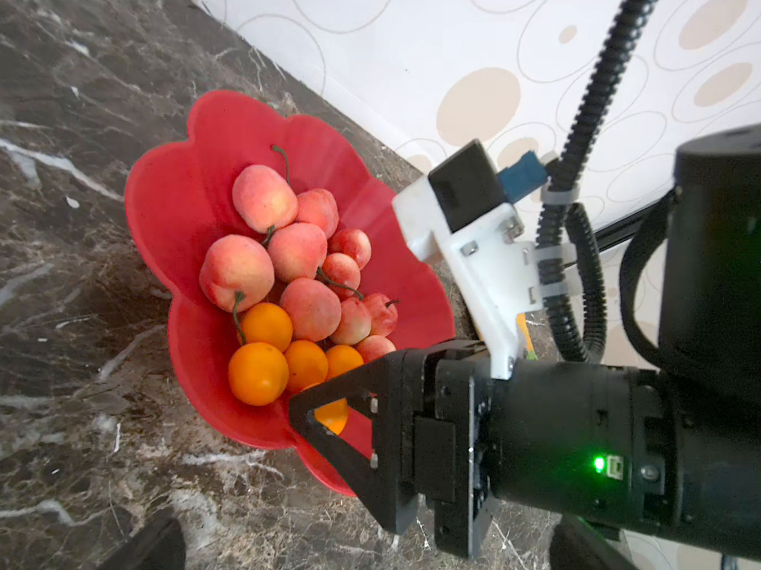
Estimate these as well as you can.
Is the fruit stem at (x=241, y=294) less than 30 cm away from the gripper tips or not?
yes
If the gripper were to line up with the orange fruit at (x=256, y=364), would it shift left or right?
left
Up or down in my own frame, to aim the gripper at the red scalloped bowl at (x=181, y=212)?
up
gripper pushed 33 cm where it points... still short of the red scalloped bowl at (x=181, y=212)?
no
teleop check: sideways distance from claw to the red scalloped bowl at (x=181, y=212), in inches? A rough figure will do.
4 in left
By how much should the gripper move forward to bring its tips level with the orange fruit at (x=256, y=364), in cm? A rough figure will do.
11 cm
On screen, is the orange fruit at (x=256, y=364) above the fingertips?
yes
